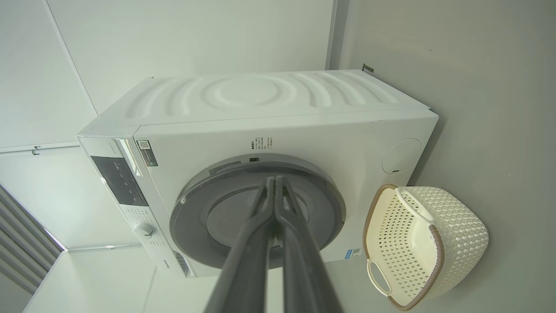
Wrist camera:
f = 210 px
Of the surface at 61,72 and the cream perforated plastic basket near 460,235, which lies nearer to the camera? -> the cream perforated plastic basket near 460,235
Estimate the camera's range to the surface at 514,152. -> 0.306 m
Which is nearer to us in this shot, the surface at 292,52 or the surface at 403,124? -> the surface at 403,124
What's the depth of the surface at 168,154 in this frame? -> 0.415 m
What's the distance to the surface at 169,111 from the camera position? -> 0.453 m
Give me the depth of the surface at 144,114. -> 0.444 m
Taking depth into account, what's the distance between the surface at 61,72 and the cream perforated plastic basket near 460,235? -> 1.308 m
